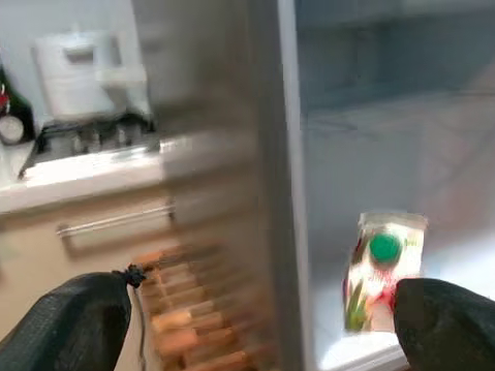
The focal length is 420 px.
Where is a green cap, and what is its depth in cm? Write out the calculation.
Position in the image: (384, 245)
Opposite edges: (369, 248), (400, 248)
Size in pixels = 400 - 369 = 31 px
Real size ≈ 2.8 cm
Distance from the camera = focal length × real size / size in pixels = 420 × 2.8 / 31 = 37.9 cm
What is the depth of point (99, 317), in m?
0.081
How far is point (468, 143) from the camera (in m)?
0.540
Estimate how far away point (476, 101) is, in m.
0.514
